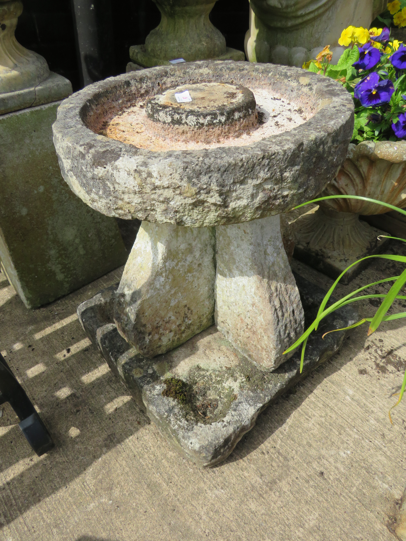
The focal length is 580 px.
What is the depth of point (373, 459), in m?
0.94
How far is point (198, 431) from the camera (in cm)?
91.3
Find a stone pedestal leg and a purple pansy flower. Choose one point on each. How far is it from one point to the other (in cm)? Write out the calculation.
Stone pedestal leg: at (256, 291), depth ~ 97.5 cm
Purple pansy flower: at (373, 91), depth ~ 106.5 cm
Offset across the image ~ 43.1 cm
Depth offset = 106.5 - 97.5 = 9.0 cm
Distance = sqrt(offset across the image**2 + depth offset**2) = sqrt(43.1**2 + 9.0**2) = 44.0 cm
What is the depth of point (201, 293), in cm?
107.4
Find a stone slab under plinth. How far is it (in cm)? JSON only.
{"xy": [207, 376], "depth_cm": 103.0}
